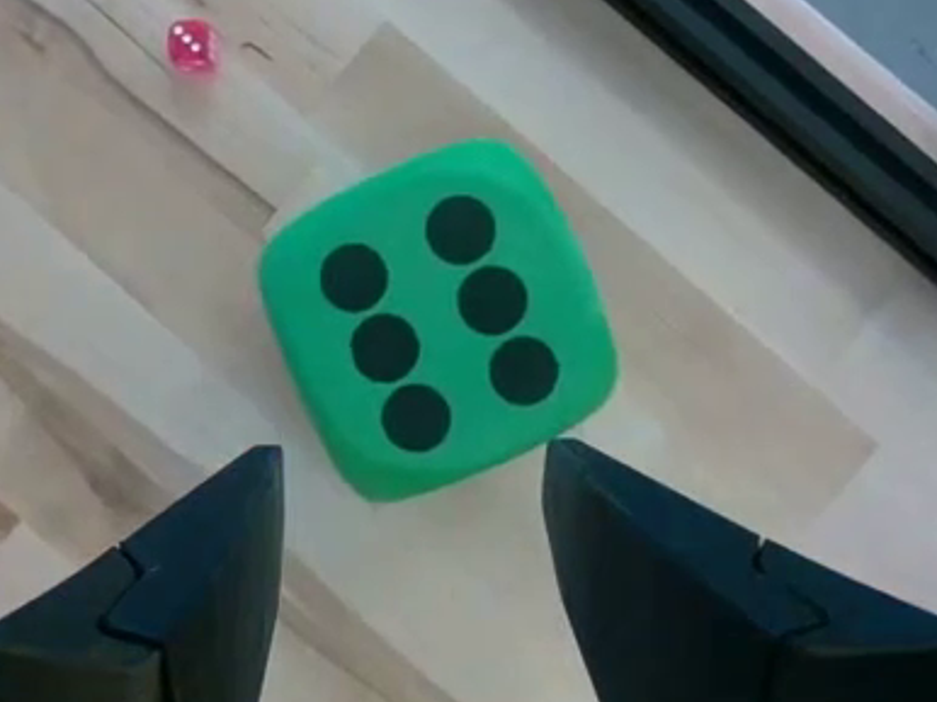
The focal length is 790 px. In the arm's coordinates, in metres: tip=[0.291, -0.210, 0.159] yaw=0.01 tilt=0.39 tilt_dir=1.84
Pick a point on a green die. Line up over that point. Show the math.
Green die: pixel (433, 321)
Going straight down, the gripper lands at: (433, 436)
Error right in the picture ≈ -0.001 m
Error up in the picture ≈ 0.028 m
Picture right, in the arm's axes = (cos(yaw), sin(yaw)) = (cos(0.01), sin(0.01)) = (1.000, 0.010)
Picture up, in the arm's axes = (-sin(yaw), cos(yaw)) = (-0.010, 1.000)
Move = error right × picture right + error up × picture up = -0.001 × (1.000, 0.010) + 0.028 × (-0.010, 1.000) = (-0.001, 0.028) m
New position = tip + move = (0.291, -0.210) + (-0.001, 0.028) = (0.290, -0.182) m
Distance to move = √((-0.001)² + 0.028²) = 0.028 m
Lined up already (within 0.02 m)? 0.028 ≥ 0.02, so no
